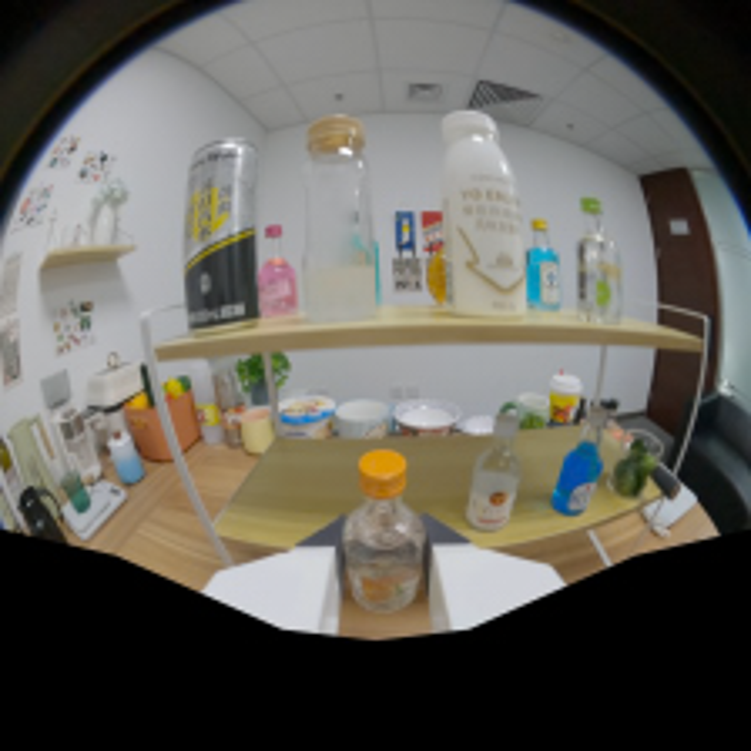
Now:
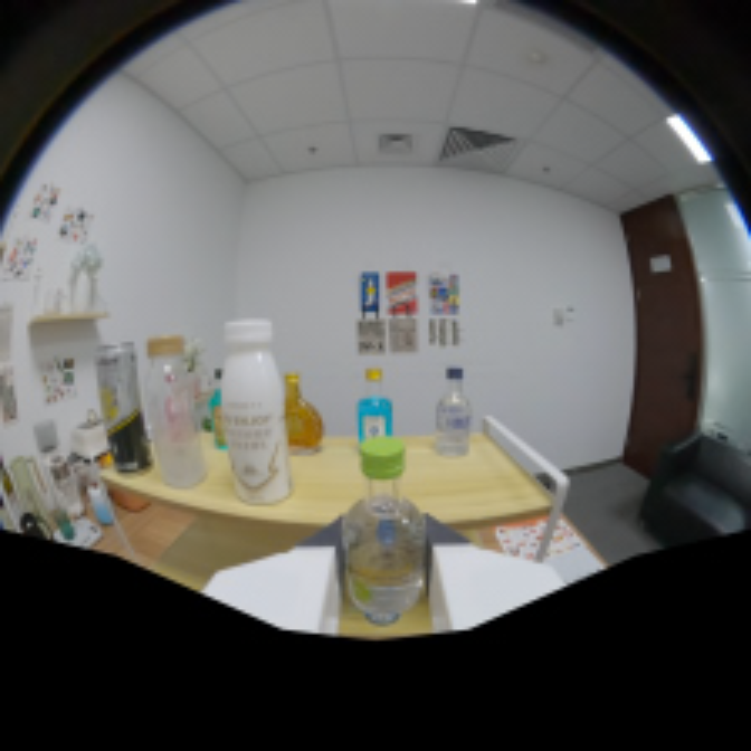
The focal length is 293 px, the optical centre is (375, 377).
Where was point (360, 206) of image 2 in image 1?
[390, 148]
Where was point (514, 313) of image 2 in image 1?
hidden
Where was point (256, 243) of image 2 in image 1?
[282, 186]
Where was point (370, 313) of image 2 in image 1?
[406, 251]
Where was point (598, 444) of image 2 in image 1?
[625, 394]
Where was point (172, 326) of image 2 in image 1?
hidden
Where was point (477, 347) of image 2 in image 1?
hidden
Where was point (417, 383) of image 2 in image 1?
hidden
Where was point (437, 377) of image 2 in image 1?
hidden
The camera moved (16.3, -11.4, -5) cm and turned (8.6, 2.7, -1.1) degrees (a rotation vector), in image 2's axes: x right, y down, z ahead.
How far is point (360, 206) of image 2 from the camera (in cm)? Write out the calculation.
In image 1: (390, 148)
Lens distortion: too large to triangulate
Depth ≈ 188.2 cm
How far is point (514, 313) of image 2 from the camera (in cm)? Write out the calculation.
In image 1: hidden, so can't triangulate
Depth ≈ 195.6 cm
